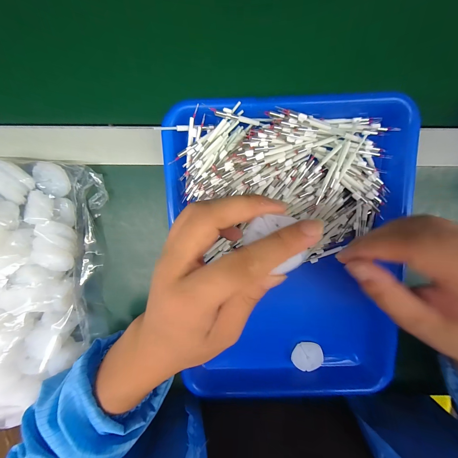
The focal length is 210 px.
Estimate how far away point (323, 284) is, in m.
0.22
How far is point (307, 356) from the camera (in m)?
0.27
